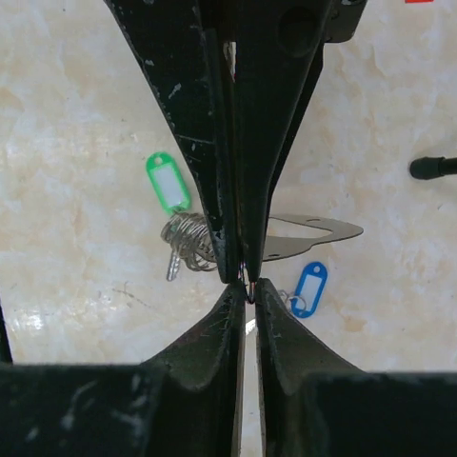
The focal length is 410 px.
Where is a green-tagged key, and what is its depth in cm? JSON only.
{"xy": [160, 166], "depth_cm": 31.1}
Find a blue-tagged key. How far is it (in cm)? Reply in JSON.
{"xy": [314, 273], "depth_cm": 34.4}
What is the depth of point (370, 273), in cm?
35.4
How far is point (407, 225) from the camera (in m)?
0.35
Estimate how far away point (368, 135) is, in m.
0.34
